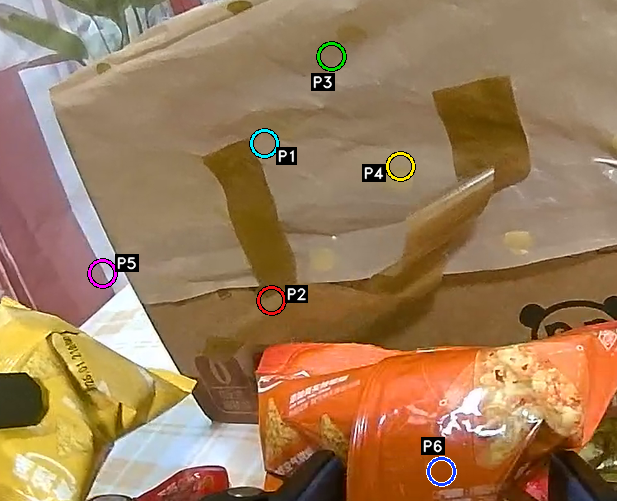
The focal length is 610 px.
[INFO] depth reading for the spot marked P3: 21.8 cm.
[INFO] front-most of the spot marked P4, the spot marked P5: The spot marked P4.
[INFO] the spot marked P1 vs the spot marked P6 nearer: The spot marked P6.
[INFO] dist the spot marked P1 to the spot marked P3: 5.0 cm.
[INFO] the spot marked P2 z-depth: 29.2 cm.
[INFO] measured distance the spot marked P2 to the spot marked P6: 18.7 cm.
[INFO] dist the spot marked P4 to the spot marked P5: 60.6 cm.
